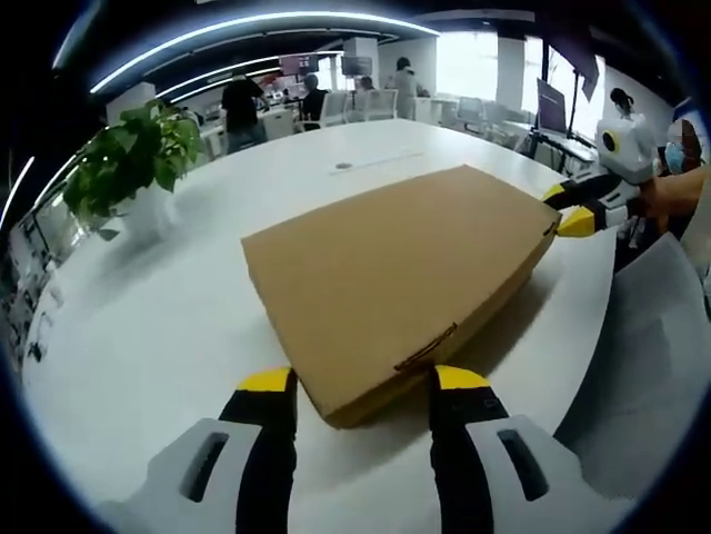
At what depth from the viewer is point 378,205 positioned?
0.194m

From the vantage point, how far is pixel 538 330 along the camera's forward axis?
0.648 ft

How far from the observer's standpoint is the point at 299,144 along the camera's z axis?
76.5 cm

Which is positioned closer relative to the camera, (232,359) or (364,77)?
(232,359)

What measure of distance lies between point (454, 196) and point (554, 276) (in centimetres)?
20.6

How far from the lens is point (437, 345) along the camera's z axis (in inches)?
4.13

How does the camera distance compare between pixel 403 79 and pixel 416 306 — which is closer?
pixel 416 306

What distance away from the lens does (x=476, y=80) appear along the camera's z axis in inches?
135.85

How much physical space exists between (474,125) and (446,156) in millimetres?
4338

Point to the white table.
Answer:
(167, 333)

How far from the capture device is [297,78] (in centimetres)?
238.9

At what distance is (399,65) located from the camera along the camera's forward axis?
2484 mm

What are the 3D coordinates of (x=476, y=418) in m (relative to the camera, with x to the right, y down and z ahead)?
(0.038, 0.053, 0.061)

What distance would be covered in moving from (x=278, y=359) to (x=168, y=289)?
9.12 inches

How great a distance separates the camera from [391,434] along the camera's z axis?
146mm

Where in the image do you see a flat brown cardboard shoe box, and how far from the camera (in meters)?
(400, 273), 0.136 meters

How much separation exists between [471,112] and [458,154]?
4.328 metres

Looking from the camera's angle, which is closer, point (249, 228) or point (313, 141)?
point (249, 228)

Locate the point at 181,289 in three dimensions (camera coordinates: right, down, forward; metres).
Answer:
(-0.264, 0.036, 0.262)

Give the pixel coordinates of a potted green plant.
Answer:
[128, 162]
